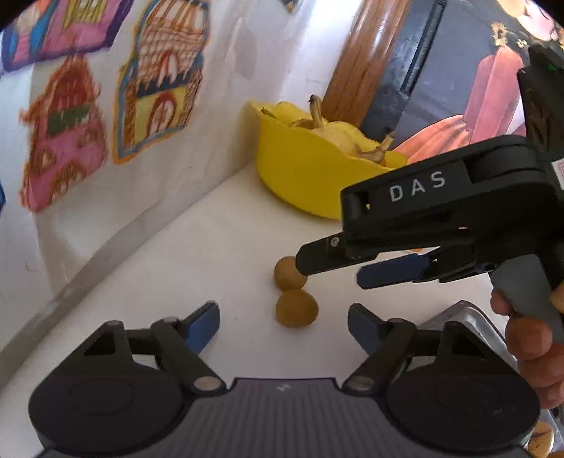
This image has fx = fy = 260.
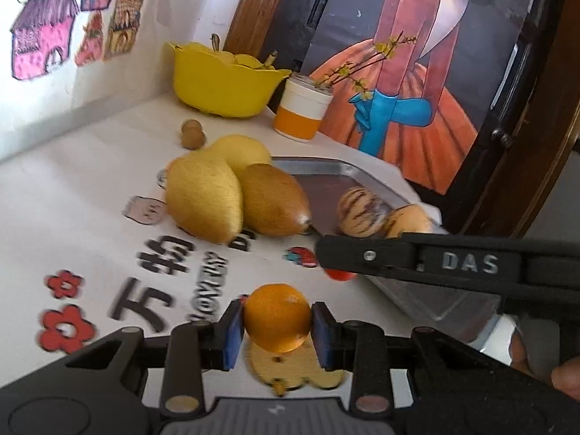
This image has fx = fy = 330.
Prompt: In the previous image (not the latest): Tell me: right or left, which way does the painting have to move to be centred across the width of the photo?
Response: Right

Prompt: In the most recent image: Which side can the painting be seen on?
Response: Left

